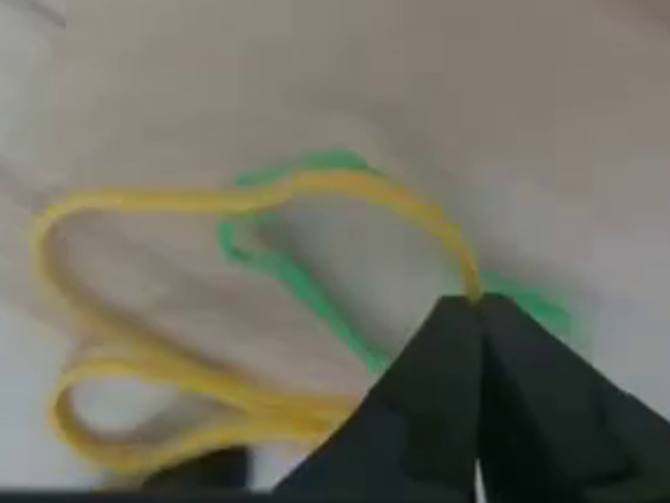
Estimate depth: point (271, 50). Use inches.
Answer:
about 4.8 inches
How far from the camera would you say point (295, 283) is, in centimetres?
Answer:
about 14.1 centimetres
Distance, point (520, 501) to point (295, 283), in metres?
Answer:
about 0.069 metres
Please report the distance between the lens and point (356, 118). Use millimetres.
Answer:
about 127 millimetres
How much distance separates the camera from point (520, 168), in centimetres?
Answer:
about 13.0 centimetres
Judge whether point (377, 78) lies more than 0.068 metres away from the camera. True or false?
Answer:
true
